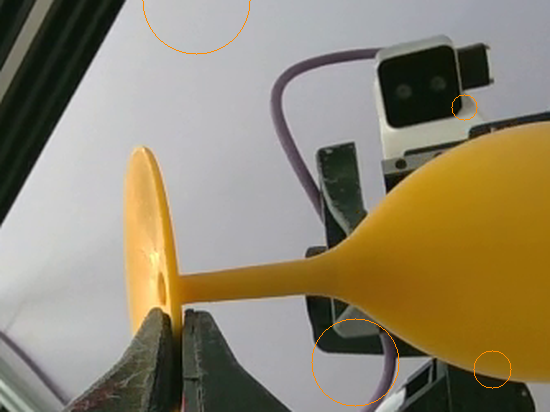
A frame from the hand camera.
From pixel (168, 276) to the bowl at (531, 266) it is 4 inches.
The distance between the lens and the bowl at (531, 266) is 7 inches.
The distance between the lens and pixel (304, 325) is 29 inches.
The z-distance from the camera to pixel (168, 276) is 5 inches.
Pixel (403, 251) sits 7 inches from the camera.
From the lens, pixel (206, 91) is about 30 inches away.
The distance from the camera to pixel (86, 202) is 32 inches.
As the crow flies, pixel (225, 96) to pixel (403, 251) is 24 inches.
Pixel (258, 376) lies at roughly 30 inches from the camera.
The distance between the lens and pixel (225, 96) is 30 inches.
